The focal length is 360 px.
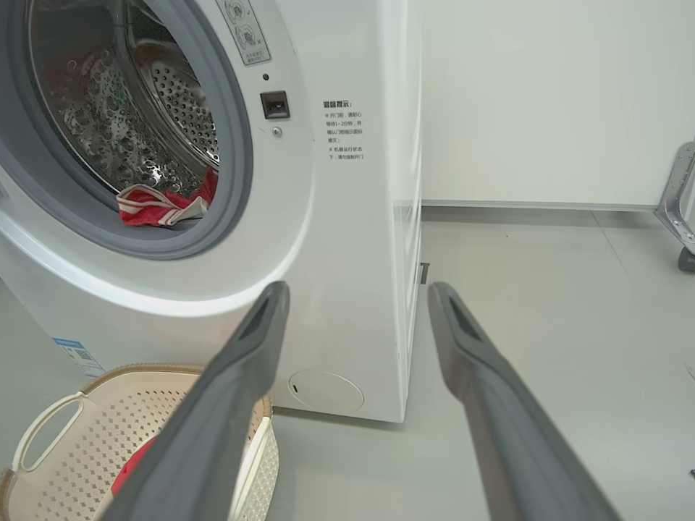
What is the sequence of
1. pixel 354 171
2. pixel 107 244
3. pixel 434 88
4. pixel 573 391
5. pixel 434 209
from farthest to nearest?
pixel 434 209 > pixel 434 88 > pixel 573 391 > pixel 107 244 > pixel 354 171

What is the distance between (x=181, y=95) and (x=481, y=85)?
63.9cm

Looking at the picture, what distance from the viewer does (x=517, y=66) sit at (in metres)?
0.769

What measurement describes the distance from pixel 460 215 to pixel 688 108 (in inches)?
21.62

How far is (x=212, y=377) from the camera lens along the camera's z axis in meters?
0.075

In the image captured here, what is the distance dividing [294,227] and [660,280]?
84.6 cm

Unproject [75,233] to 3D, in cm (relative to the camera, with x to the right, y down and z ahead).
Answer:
(-35.2, -3.6, 45.4)

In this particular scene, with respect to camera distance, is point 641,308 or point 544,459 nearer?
point 544,459

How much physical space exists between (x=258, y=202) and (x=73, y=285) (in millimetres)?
321

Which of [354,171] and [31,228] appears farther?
[31,228]

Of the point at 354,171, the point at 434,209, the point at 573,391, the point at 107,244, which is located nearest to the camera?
the point at 354,171

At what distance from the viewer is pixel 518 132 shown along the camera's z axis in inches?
33.18

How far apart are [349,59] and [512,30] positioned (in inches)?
25.88

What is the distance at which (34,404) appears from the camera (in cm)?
65.3

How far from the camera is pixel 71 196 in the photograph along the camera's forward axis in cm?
44.6

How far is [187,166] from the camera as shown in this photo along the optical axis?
77.0 centimetres

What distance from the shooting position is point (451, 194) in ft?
3.179

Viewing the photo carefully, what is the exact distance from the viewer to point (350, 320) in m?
0.414

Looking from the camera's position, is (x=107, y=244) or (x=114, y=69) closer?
(x=107, y=244)

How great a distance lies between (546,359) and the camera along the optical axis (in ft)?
2.074

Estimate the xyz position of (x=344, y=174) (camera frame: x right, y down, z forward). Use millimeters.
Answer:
(-3, -75, 312)

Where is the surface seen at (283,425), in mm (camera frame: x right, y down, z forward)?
(-106, 270, 568)

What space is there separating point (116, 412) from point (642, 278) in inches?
41.43
